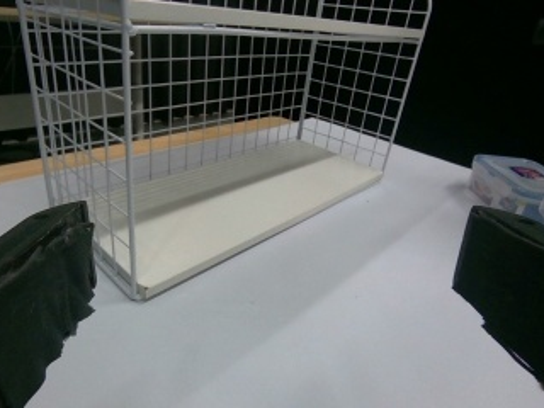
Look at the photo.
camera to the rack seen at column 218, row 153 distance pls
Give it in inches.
Around 21.2 in.

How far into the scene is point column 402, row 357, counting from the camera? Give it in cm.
Somewhere near 26.6 cm.

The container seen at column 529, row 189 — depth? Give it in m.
It's about 0.460 m away.

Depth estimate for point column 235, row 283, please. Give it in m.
Estimated at 0.309 m.

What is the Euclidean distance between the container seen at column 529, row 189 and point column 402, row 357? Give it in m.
Just about 0.313 m.

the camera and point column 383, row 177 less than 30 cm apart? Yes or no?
no

